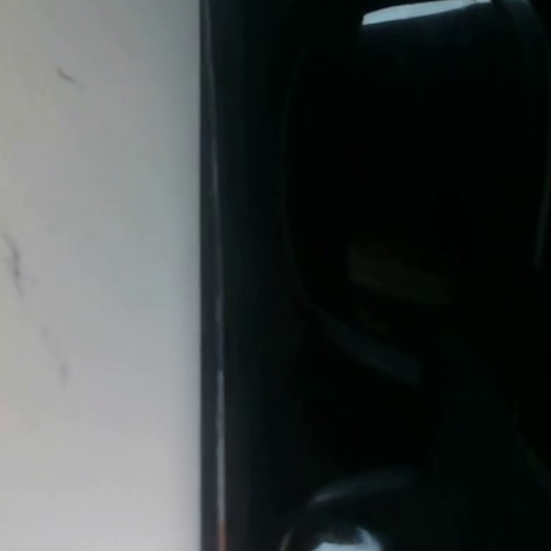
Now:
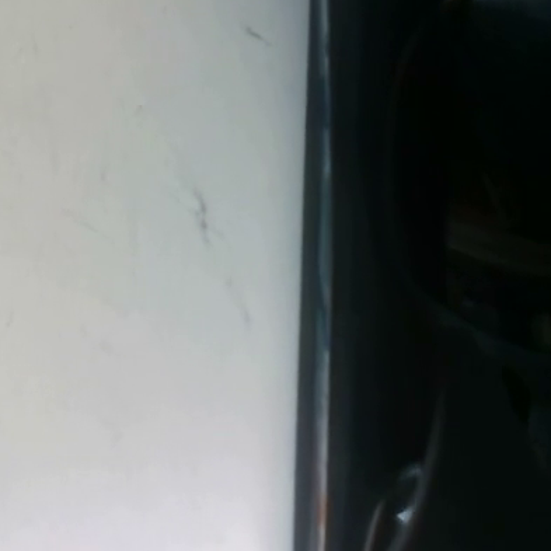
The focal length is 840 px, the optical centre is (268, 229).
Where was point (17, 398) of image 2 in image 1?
out of view
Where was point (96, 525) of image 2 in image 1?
out of view
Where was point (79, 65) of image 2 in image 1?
out of view
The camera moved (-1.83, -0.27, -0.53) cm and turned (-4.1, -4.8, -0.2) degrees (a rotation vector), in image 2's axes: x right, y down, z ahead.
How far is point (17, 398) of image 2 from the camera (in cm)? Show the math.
In image 1: out of view, so can't triangulate
Depth ≈ 16.7 cm
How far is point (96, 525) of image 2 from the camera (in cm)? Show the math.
In image 1: out of view, so can't triangulate
Depth ≈ 17.2 cm
